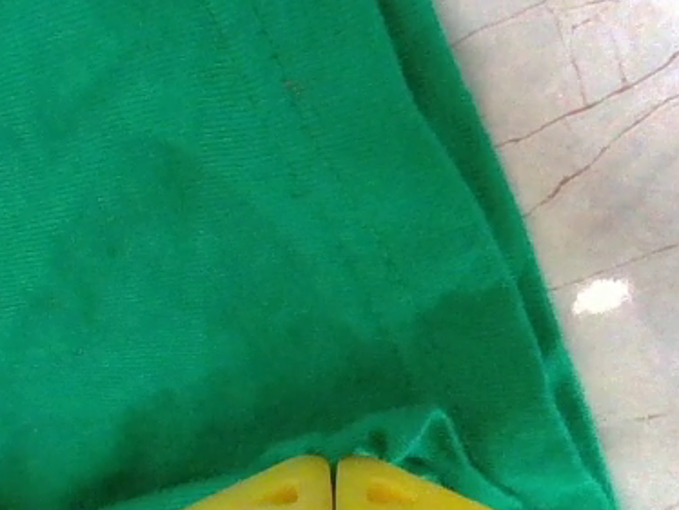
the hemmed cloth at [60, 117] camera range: 10 centimeters
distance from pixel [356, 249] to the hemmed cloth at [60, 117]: 4 centimeters
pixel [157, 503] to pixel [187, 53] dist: 8 centimeters
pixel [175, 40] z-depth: 9 centimeters
